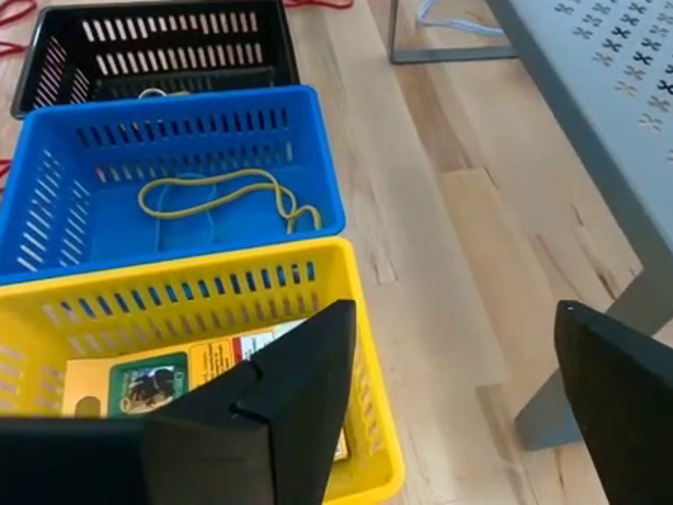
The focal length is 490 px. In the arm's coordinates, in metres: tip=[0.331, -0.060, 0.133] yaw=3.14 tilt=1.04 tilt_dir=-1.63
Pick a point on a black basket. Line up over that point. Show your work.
Black basket: at (199, 45)
Going straight down, the gripper lands at: (402, 474)
Error right in the picture ≈ -0.156 m
Error up in the picture ≈ 0.278 m
Picture right, in the arm's axes = (cos(yaw), sin(yaw)) = (cos(3.14), sin(3.14)) = (-1.000, 0.002)
Picture up, in the arm's axes = (-sin(yaw), cos(yaw)) = (-0.002, -1.000)
Move = error right · picture right + error up · picture up = -0.156 · (-1.000, 0.002) + 0.278 · (-0.002, -1.000) = (0.155, -0.278) m
Target = tip + move = (0.331, -0.060) + (0.155, -0.278) = (0.486, -0.338) m
Distance to move = √(0.155² + (-0.278)²) = 0.318 m
Lined up already (within 0.02 m)? 0.318 ≥ 0.02, so no
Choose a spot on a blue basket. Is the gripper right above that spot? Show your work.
Blue basket: at (95, 148)
Going straight down, the gripper lands at: (402, 474)
Error right in the picture ≈ -0.182 m
Error up in the picture ≈ 0.159 m
Picture right, in the arm's axes = (cos(yaw), sin(yaw)) = (cos(3.14), sin(3.14)) = (-1.000, 0.002)
Picture up, in the arm's axes = (-sin(yaw), cos(yaw)) = (-0.002, -1.000)
Move = error right · picture right + error up · picture up = -0.182 · (-1.000, 0.002) + 0.159 · (-0.002, -1.000) = (0.182, -0.159) m
Target = tip + move = (0.331, -0.060) + (0.182, -0.159) = (0.513, -0.219) m
Distance to move = √(0.182² + (-0.159)²) = 0.242 m
Lined up (within 0.02 m)? 0.242 ≥ 0.02, so no
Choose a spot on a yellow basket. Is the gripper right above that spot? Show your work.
Yellow basket: at (41, 323)
Going straight down, the gripper lands at: (402, 474)
Error right in the picture ≈ -0.159 m
Error up in the picture ≈ 0.045 m
Picture right, in the arm's axes = (cos(yaw), sin(yaw)) = (cos(3.14), sin(3.14)) = (-1.000, 0.002)
Picture up, in the arm's axes = (-sin(yaw), cos(yaw)) = (-0.002, -1.000)
Move = error right · picture right + error up · picture up = -0.159 · (-1.000, 0.002) + 0.045 · (-0.002, -1.000) = (0.159, -0.045) m
Target = tip + move = (0.331, -0.060) + (0.159, -0.045) = (0.490, -0.105) m
Distance to move = √(0.159² + (-0.045)²) = 0.165 m
Lined up (within 0.02 m)? 0.165 ≥ 0.02, so no
